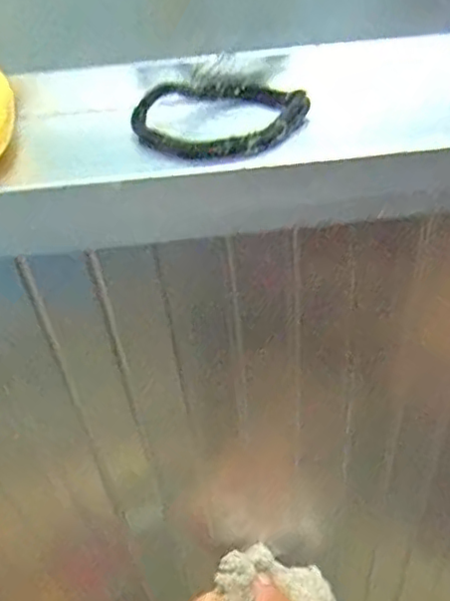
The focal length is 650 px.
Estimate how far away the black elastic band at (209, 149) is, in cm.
20.7
